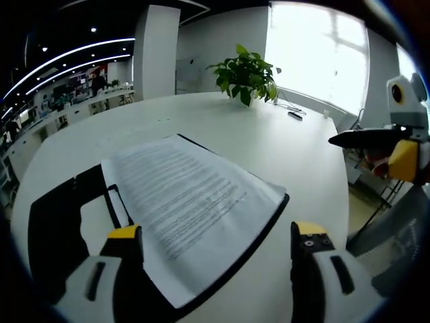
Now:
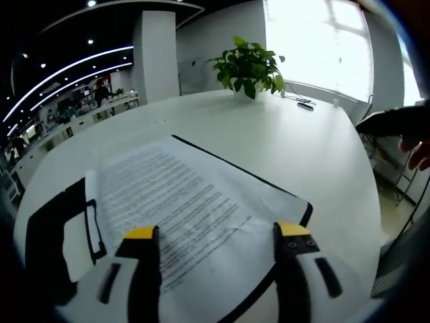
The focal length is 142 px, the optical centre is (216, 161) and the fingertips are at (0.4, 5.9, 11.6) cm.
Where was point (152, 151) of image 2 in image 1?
[164, 145]
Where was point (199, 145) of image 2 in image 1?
[203, 144]
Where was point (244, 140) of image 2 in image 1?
[240, 143]
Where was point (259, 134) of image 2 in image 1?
[252, 139]
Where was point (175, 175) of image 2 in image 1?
[188, 167]
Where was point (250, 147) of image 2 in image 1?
[245, 149]
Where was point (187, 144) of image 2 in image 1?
[193, 143]
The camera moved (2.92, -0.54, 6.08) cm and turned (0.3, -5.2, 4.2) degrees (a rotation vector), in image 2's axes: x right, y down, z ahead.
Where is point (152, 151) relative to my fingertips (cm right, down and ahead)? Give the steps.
Match in image 1: (164, 145)
Lens distortion: too large to triangulate
Depth by eye ~ 24.4 cm
Right of the camera ~ -12.0 cm
Down from the camera ~ -1.9 cm
Offset = (right, down, depth) - fingertips = (-12.0, -1.9, 24.4) - (0.4, 5.9, 11.6) = (-12.4, -7.8, 12.8) cm
Between the fingers? no
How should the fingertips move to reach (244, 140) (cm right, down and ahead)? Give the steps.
Match in image 1: (240, 143)
Lens distortion: small
Corrected for the turn = (240, 143) rotated by (-0.3, 5.2, -4.2) degrees = (252, 141)
Shift in x = 252 - 244 = 8 px, too small to triangulate
Depth by eye ~ 29.1 cm
Right of the camera ~ 5.9 cm
Down from the camera ~ -4.4 cm
Offset = (right, down, depth) - fingertips = (5.9, -4.4, 29.1) - (0.4, 5.9, 11.6) = (5.5, -10.3, 17.5) cm
Between the fingers? no
